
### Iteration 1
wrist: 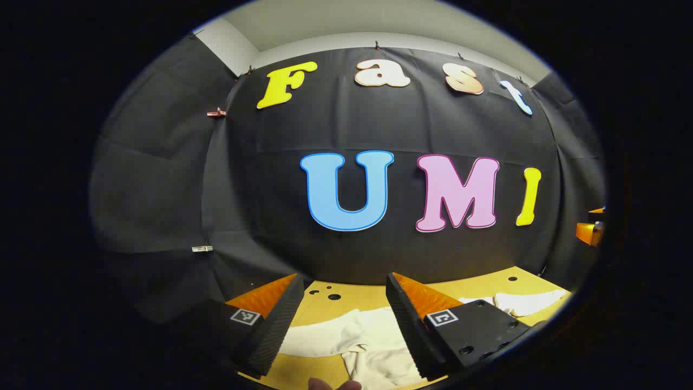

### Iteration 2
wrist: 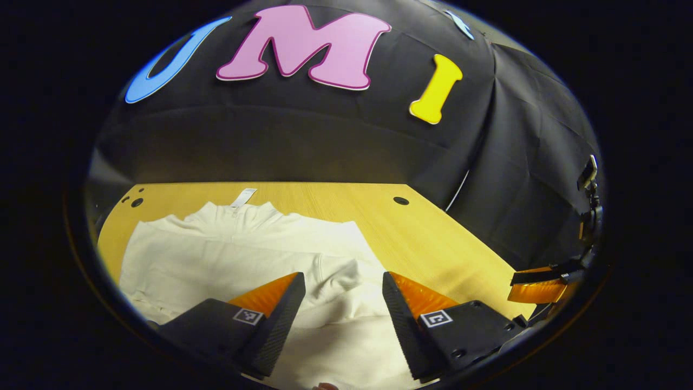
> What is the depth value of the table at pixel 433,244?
384 millimetres
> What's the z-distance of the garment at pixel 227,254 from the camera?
214 millimetres
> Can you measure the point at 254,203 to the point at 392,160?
454 millimetres
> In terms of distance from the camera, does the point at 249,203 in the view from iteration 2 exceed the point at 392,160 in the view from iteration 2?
No
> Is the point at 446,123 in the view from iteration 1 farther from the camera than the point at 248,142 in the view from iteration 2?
Yes
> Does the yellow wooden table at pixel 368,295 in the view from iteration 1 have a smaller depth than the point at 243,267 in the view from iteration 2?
No
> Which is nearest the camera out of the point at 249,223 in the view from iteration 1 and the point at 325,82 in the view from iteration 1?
The point at 325,82 in the view from iteration 1
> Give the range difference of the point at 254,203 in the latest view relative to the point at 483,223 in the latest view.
-215 millimetres
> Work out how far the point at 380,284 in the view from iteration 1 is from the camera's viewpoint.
671 millimetres
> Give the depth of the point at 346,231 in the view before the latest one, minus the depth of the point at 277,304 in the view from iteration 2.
556 millimetres
